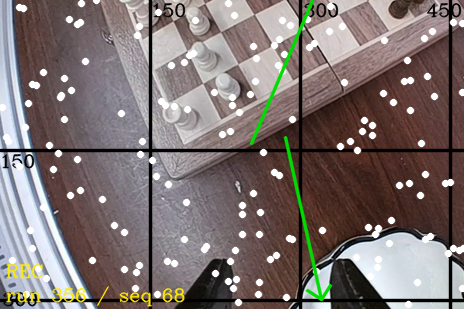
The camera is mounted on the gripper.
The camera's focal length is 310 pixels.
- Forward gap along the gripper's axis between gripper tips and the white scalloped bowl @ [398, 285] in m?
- Roughly 0.062 m ahead of the tips.
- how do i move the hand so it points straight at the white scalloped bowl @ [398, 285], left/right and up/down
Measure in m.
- Move 0.090 m to the right and 0.110 m down.
